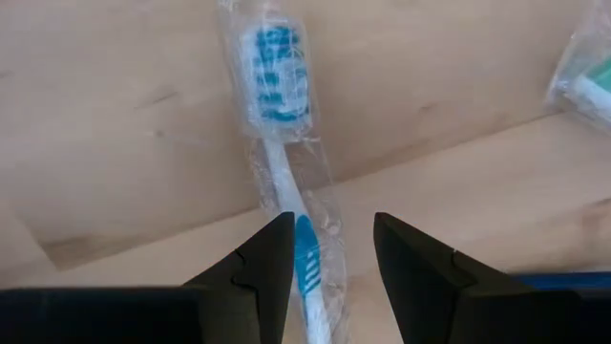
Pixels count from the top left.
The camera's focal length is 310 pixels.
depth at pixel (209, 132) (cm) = 11.4
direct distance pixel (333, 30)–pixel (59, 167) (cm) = 11.2
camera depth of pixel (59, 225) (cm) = 12.4
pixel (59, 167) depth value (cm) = 11.5
